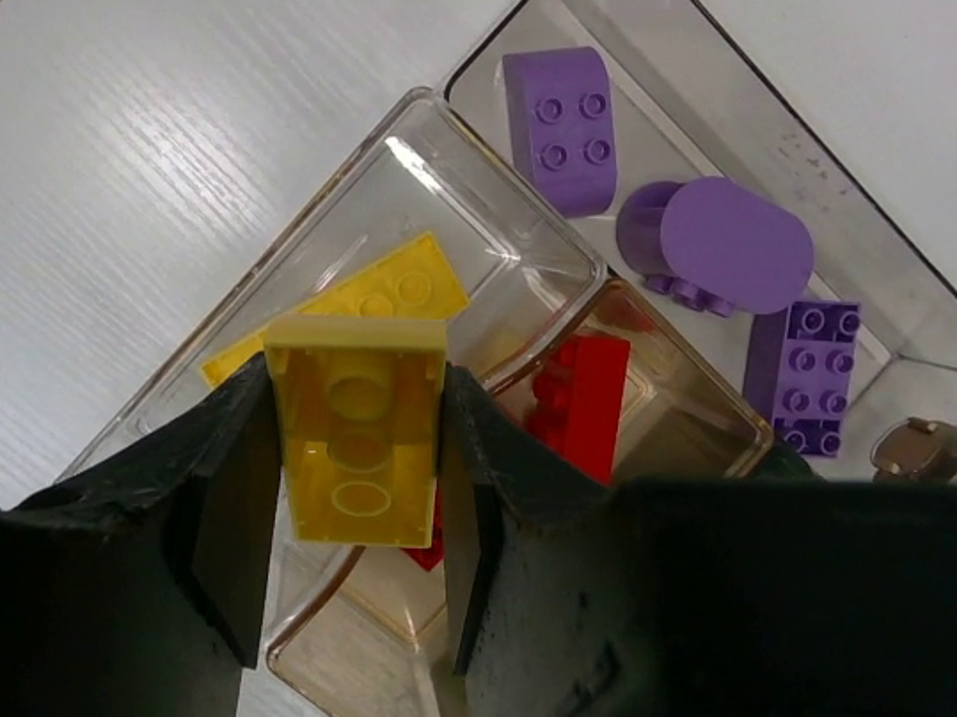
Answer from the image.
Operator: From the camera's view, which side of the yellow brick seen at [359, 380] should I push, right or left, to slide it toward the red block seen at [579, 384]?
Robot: left
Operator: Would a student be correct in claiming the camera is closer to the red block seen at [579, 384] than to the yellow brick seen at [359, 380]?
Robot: no
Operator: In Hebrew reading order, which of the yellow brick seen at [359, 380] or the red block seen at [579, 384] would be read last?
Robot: the yellow brick
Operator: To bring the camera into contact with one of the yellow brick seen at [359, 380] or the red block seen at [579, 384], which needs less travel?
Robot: the yellow brick
